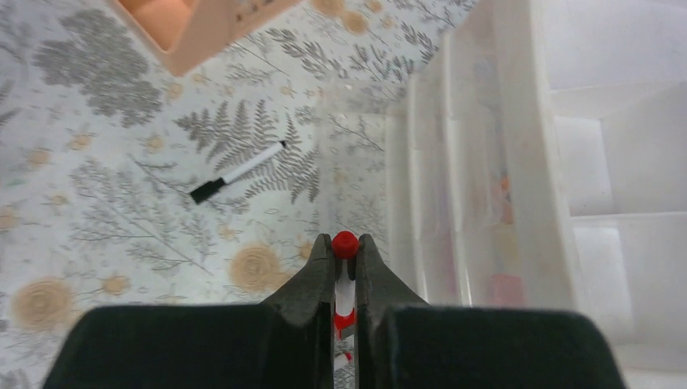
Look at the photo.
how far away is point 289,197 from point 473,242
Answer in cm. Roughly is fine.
19 cm
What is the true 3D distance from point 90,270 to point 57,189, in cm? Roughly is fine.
8 cm
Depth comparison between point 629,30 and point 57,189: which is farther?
point 57,189
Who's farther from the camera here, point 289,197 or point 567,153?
point 289,197
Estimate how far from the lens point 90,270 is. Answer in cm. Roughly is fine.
31 cm
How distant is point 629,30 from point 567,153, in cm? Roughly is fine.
11 cm
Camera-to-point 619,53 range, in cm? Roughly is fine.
22 cm
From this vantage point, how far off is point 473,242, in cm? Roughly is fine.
23 cm
